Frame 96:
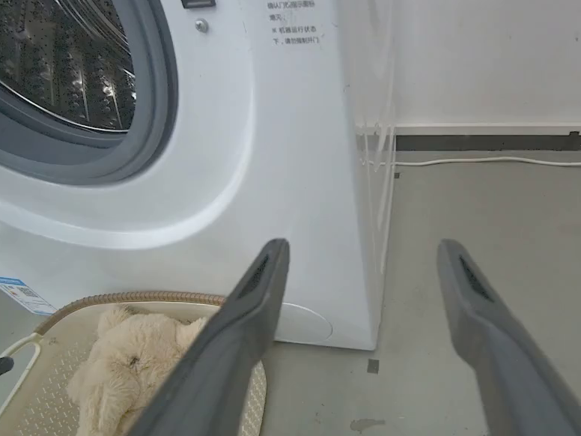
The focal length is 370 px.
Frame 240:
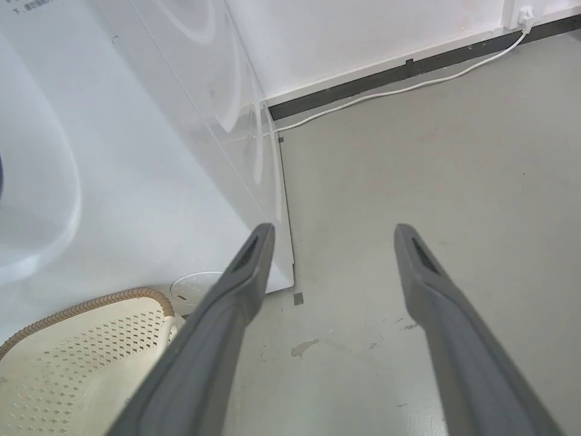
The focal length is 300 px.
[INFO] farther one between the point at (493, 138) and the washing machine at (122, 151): the point at (493, 138)
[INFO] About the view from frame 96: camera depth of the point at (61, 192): 0.450 metres
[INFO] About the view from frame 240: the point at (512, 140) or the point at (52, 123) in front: the point at (52, 123)
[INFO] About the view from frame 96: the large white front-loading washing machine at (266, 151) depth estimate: 0.299 metres
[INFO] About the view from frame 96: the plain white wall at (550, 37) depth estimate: 0.611 metres
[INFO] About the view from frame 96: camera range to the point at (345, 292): 0.412 metres
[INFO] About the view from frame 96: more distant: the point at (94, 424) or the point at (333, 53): the point at (94, 424)
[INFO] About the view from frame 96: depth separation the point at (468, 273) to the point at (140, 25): 0.189 metres
